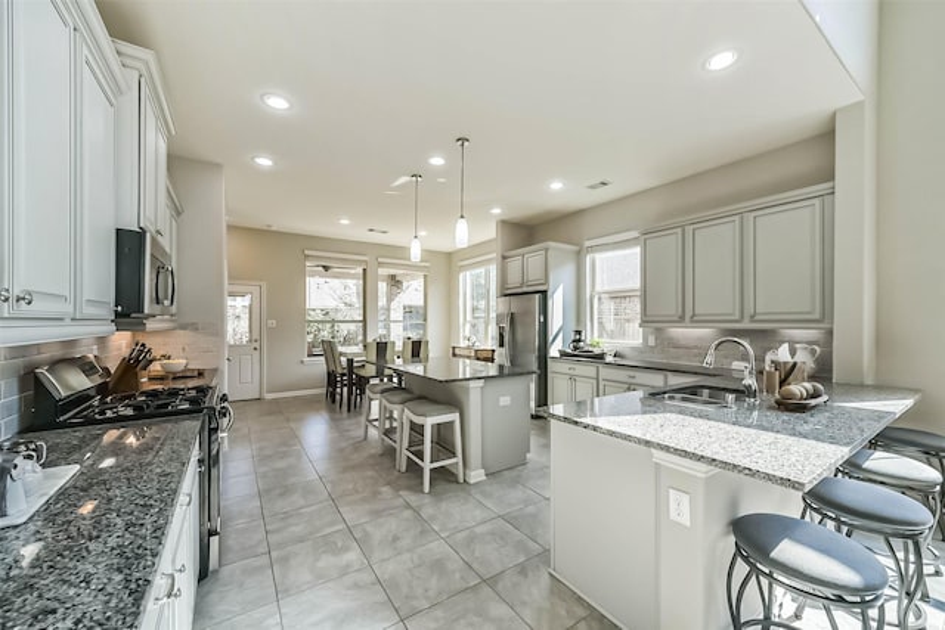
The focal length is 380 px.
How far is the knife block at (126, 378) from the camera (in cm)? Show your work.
Opposite edges: (124, 358), (124, 394)
Real size ~ 21.8 cm
Size in the image = 394 - 358 = 36 px
Distance from the camera = focal length * real size / size in the image = 380 * 21.8 / 36 = 230.1 cm
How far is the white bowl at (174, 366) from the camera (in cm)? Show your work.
Opposite edges: (158, 362), (187, 362)
Real size ~ 24.0 cm
Size in the image = 187 - 158 = 29 px
Distance from the camera = focal length * real size / size in the image = 380 * 24.0 / 29 = 314.5 cm
